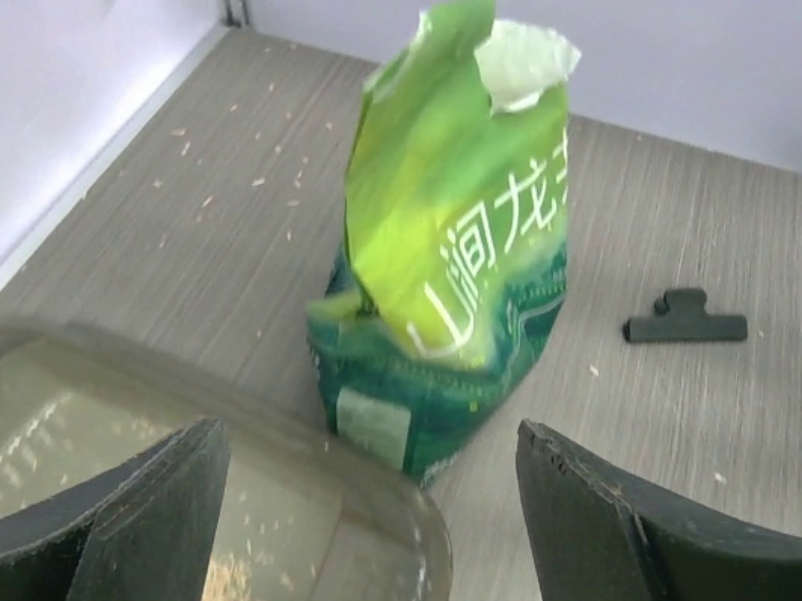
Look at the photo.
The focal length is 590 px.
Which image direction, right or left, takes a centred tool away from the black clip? Left
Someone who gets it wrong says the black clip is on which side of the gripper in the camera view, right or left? Left
